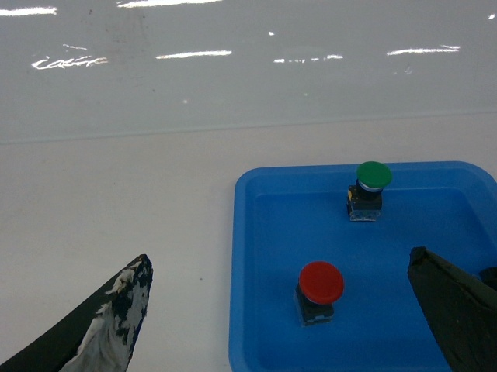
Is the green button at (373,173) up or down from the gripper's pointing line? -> Down.
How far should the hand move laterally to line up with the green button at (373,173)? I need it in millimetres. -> Right by 123 millimetres.
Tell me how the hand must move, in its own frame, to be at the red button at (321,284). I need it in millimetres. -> Right by 49 millimetres / down by 128 millimetres / forward by 113 millimetres.
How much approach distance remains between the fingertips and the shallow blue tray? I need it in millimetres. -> Approx. 246 millimetres.
